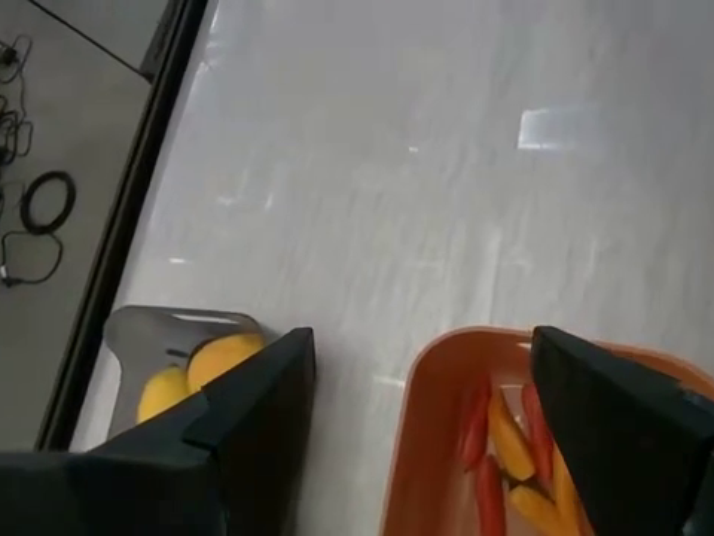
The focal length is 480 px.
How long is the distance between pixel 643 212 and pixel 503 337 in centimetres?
14.5

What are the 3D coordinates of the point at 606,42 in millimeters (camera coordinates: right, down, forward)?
(184, -166, 347)

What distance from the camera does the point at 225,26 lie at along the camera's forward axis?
532 mm

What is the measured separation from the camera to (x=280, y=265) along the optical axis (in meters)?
0.406

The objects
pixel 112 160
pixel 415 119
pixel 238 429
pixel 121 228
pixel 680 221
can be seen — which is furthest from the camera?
pixel 112 160

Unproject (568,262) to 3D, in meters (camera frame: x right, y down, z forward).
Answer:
(0.140, -0.003, 0.312)

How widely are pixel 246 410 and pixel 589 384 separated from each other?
57mm

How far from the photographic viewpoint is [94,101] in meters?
2.232

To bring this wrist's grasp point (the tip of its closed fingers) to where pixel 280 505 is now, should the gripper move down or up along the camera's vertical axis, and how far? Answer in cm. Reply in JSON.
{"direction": "down", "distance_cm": 2.2}

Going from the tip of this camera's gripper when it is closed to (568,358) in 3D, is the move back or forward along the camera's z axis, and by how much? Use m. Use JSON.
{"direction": "back", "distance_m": 0.021}

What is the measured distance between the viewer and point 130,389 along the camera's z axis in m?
0.366

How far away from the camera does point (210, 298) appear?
0.425 m

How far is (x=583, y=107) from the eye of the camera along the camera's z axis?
1.114ft

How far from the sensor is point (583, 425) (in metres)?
0.083

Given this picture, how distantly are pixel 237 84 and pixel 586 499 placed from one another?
1.636ft

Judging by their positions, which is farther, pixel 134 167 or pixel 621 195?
pixel 134 167

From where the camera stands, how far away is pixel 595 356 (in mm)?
86

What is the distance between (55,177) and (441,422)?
2.419 m

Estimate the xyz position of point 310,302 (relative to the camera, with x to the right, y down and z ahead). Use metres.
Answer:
(-0.037, 0.028, 0.383)

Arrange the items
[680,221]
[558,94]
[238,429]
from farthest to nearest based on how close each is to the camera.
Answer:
[558,94] → [680,221] → [238,429]

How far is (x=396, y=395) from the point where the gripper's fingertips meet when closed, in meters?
0.235

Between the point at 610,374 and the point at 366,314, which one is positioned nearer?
the point at 610,374

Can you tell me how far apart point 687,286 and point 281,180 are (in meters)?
0.320

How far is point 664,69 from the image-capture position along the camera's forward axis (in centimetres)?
32.4

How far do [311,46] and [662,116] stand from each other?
1.030ft

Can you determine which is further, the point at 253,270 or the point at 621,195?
the point at 253,270

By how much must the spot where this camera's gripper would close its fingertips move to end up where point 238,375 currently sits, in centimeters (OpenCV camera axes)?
(-3.4, -0.3, -2.9)
